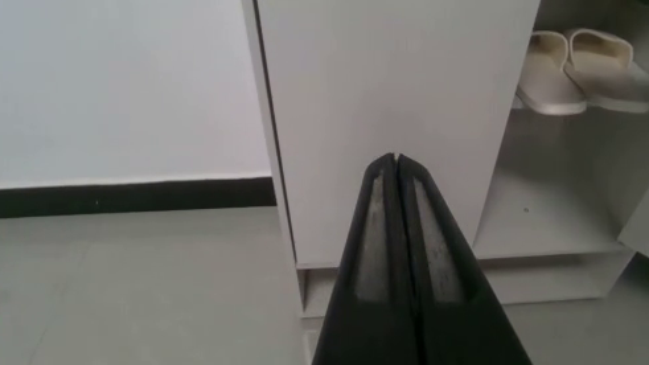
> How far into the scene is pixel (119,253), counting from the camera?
79.4 centimetres from the camera.
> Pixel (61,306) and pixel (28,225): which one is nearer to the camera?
Should be pixel (61,306).
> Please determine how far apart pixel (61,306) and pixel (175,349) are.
Straight line: 21.6 centimetres.
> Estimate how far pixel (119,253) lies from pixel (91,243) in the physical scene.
They're about 6.1 centimetres apart.
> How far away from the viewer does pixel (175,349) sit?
It's roughly 66.4 centimetres from the lens.
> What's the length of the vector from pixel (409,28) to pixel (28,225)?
About 81.9 centimetres apart.
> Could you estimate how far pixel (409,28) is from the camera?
Around 36.2 centimetres.
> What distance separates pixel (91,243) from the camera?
About 81.2 centimetres.
